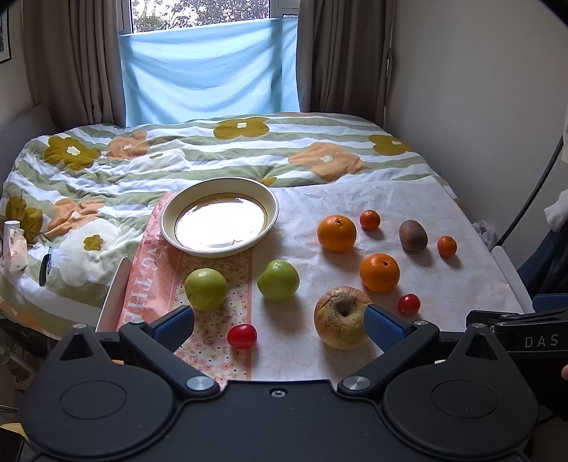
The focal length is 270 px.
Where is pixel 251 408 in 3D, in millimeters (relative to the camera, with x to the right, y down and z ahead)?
(-6, 38, 54)

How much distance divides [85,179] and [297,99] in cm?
136.7

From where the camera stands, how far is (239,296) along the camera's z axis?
352 mm

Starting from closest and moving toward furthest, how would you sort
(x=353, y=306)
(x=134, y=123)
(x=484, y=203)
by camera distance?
(x=353, y=306)
(x=484, y=203)
(x=134, y=123)

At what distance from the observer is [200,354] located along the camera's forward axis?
0.957ft

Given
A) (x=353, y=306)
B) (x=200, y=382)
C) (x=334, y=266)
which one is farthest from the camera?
(x=334, y=266)

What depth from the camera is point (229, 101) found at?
4.856 ft

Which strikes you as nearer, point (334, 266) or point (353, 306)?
point (353, 306)

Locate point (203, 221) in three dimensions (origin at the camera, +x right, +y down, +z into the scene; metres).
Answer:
(-0.130, -0.045, 0.447)

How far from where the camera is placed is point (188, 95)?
1399 mm

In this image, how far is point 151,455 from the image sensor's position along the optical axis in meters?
0.04

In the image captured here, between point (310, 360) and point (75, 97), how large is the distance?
1776mm

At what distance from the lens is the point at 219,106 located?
1.49 meters

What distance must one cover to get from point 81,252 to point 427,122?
1551 millimetres

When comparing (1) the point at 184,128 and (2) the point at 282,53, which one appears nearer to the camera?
(1) the point at 184,128

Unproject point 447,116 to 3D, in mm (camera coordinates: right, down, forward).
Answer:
(780, -607, 924)

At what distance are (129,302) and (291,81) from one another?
5.424 feet

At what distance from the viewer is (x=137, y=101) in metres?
1.34

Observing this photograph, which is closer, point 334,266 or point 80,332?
point 80,332

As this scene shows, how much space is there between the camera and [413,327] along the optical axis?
0.10 m

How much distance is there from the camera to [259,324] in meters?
0.32

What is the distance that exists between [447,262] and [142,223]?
2.609 feet

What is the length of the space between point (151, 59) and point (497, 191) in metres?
1.92
